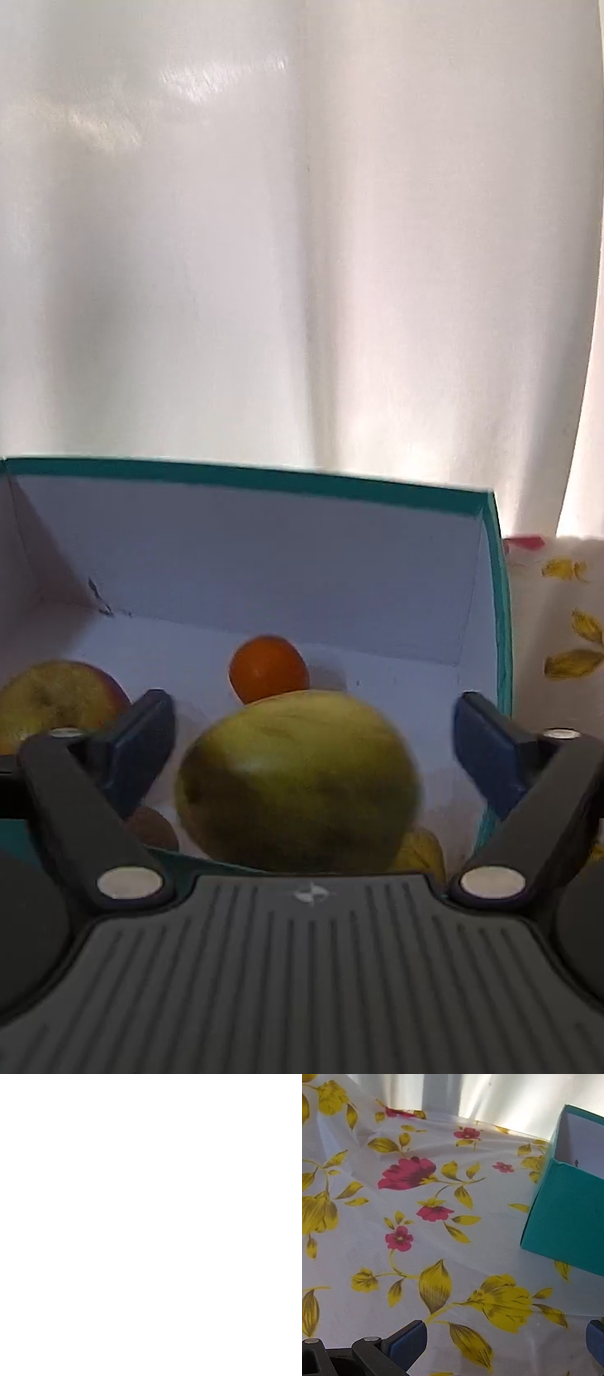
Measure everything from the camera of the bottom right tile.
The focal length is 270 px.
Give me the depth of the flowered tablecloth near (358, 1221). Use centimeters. 28.8 cm
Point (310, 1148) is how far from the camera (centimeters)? 32.0 cm
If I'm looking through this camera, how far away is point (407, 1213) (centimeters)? 30.6 cm
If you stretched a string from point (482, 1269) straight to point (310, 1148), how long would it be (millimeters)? 272 mm
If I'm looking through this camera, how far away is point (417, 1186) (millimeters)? 346 mm
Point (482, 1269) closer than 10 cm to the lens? no
